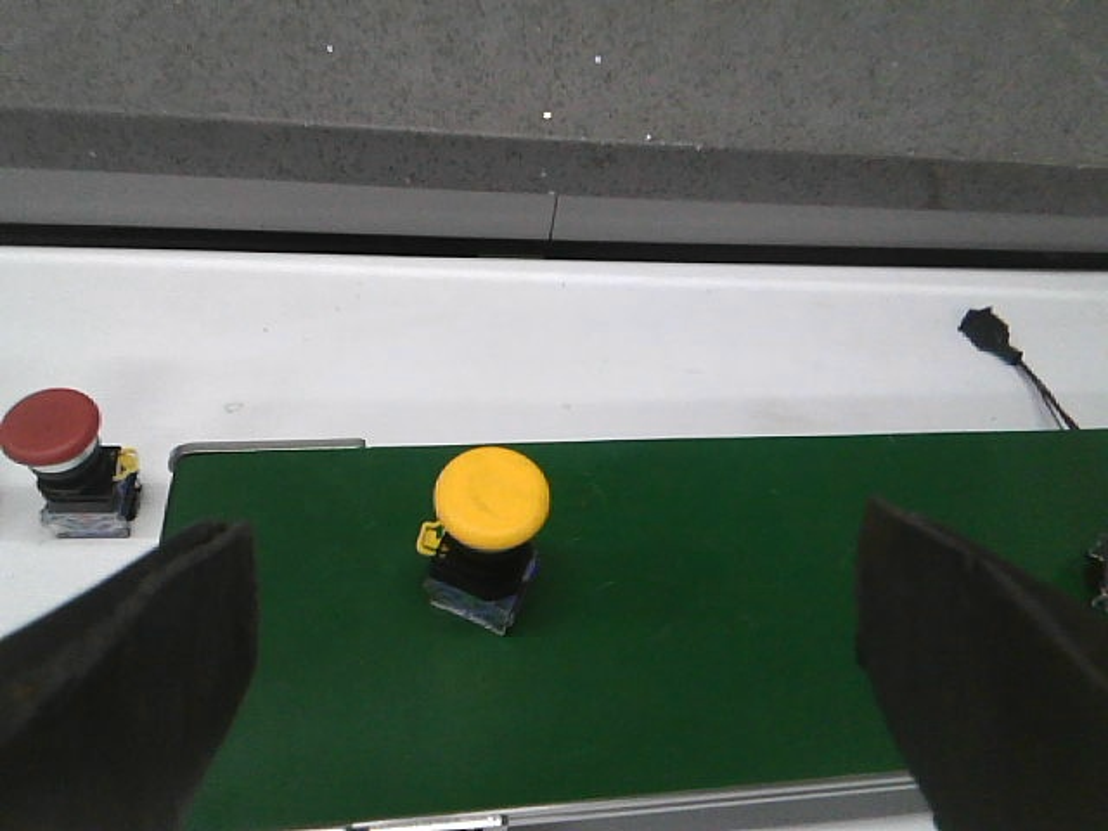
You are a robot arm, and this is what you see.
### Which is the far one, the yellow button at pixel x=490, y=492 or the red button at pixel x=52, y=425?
The red button

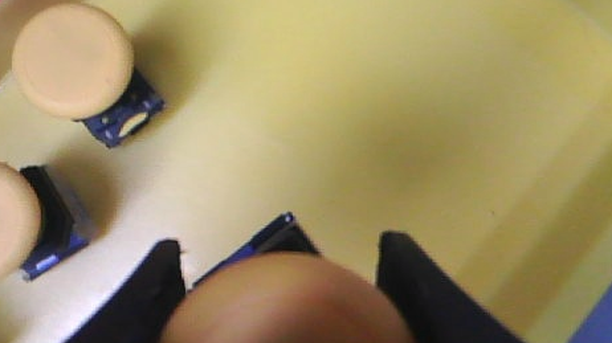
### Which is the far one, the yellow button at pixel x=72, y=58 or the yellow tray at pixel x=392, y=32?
The yellow tray

